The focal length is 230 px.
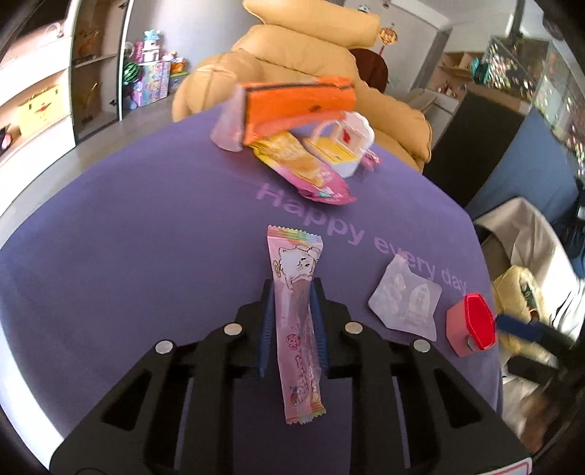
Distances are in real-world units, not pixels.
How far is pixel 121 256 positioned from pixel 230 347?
0.365 feet

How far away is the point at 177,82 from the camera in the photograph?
1678 mm

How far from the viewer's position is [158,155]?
0.19 m

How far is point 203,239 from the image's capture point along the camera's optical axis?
0.15 metres

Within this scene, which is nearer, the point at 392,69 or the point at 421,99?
the point at 421,99

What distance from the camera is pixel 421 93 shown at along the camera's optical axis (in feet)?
7.40

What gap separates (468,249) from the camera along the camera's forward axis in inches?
11.83

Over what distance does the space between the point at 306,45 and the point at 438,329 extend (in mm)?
1034

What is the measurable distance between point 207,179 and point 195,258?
0.09m

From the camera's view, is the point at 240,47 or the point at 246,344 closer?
the point at 246,344

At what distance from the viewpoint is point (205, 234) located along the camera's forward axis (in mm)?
158

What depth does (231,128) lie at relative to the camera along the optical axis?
18.1 centimetres

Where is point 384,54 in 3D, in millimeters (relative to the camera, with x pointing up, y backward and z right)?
(3226, -2793, 1689)

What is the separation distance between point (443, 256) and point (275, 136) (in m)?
0.27

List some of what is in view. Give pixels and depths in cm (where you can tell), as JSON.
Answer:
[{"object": "white-lined bin", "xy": [519, 234]}, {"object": "translucent wrapper", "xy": [404, 300], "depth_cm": 18.0}, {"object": "purple tablecloth", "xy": [146, 227], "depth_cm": 14.3}, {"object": "white toy basket", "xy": [344, 143], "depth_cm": 27.6}, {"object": "yellow armchair", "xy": [293, 48], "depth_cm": 68.5}, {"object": "orange box", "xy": [300, 106], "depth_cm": 18.6}]

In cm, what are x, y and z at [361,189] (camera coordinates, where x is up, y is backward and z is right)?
(5.7, -27.6, 9.1)

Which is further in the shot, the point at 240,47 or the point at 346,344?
the point at 240,47

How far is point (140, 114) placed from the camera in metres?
1.29
